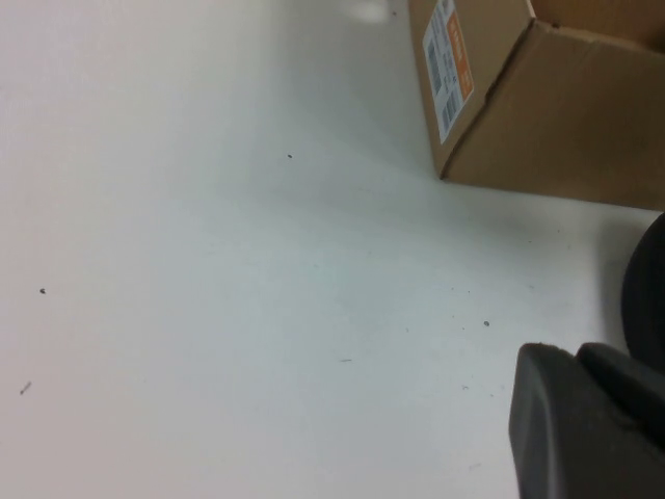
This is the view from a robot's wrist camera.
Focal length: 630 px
If you stretched a string from the surface at (457,27) straight to the surface at (410,393), how long would it be, in millimetres?

239 mm

what is distance between the surface at (236,88) and the surface at (111,45)
Use millimetres.

85 mm

Work out how far the surface at (410,393) is from the camera's viewpoint. Use millimetres.

333 mm

